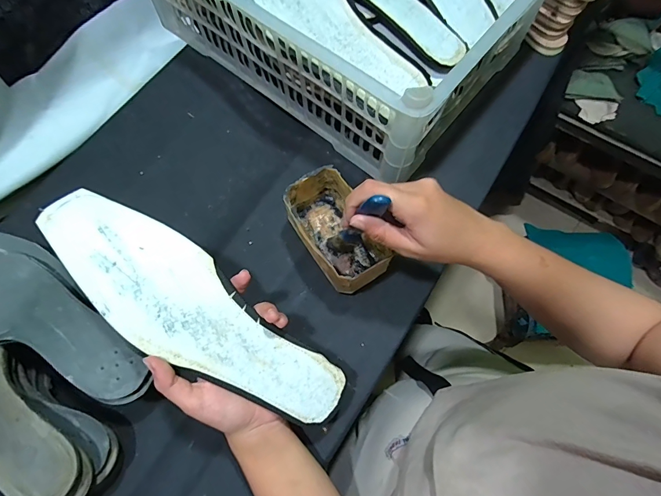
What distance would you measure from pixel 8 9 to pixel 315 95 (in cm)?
42.1

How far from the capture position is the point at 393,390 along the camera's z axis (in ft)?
1.624

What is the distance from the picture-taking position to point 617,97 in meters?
0.795

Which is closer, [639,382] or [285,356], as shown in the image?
[639,382]

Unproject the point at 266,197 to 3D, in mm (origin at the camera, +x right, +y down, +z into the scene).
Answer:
(-80, -63, 457)

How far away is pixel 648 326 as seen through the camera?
307mm

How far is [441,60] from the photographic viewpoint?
386 millimetres

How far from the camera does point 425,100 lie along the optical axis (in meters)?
0.323

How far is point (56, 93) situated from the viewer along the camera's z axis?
610 mm

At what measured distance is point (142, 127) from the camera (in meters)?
0.477

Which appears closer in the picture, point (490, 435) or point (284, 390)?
point (490, 435)

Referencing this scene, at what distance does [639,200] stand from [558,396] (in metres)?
1.034

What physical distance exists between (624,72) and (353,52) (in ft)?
2.561

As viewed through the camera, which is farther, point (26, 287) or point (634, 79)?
point (634, 79)

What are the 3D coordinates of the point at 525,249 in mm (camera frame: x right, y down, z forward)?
(167, 1, 313)

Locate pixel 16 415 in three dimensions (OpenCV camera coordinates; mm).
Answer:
(-265, 141, 309)

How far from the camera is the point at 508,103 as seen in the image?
480 millimetres

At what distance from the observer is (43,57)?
556 mm

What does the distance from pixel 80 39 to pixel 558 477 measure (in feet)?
2.677

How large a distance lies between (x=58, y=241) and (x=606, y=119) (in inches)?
38.96

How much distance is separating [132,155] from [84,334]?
0.771ft

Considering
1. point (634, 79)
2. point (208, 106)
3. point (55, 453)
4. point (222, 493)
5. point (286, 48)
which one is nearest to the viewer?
point (55, 453)

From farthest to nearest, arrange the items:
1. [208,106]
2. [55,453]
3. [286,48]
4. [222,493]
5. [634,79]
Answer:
1. [634,79]
2. [208,106]
3. [286,48]
4. [222,493]
5. [55,453]
